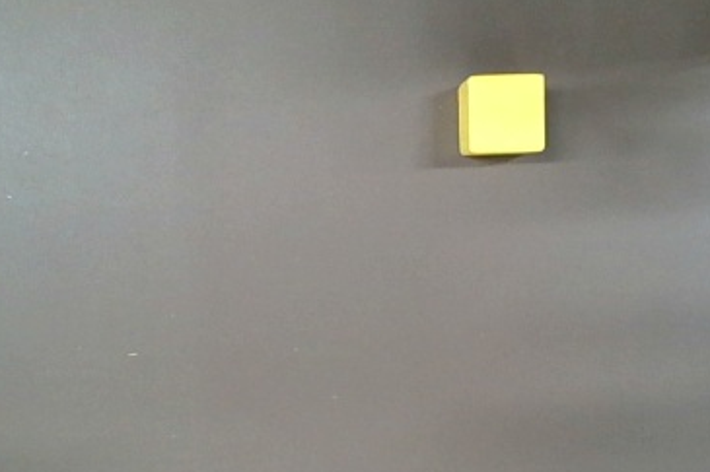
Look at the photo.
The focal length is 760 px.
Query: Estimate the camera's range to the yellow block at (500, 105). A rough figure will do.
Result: Roughly 48 cm from the viewpoint.
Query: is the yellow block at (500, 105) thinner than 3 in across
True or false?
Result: True
